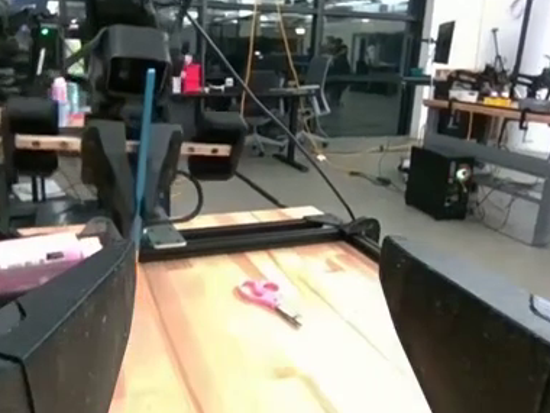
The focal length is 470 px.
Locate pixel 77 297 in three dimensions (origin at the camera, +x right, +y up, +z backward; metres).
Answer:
(-0.031, -0.015, -0.072)

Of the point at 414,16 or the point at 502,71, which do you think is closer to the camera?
the point at 502,71

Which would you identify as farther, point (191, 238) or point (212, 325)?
point (191, 238)

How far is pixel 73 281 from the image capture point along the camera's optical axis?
0.079 m

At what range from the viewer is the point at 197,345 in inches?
20.16

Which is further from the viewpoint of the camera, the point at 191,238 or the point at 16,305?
the point at 191,238

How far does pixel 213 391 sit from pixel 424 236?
2.919m

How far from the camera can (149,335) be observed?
1.711ft

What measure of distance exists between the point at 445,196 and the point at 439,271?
3.600m

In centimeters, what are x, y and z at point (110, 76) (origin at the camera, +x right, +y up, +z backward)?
(-12.2, 9.6, -33.3)

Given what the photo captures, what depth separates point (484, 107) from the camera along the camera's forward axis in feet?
11.113

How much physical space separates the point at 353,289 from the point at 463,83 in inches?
143.72

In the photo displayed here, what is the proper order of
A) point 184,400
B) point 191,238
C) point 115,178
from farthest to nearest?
1. point 191,238
2. point 184,400
3. point 115,178

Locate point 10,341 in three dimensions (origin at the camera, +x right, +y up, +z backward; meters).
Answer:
(-0.035, -0.018, -0.059)

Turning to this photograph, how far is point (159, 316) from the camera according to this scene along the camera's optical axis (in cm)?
55.9

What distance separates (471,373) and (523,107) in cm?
360.6

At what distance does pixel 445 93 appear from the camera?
3901 mm

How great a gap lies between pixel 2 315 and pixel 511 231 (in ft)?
12.069

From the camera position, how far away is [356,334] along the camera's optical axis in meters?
0.557

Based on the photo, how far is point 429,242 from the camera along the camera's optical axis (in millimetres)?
3102

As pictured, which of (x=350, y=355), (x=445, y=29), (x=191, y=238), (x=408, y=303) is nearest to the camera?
(x=408, y=303)

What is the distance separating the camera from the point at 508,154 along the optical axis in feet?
10.888

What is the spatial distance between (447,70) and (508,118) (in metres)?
1.011
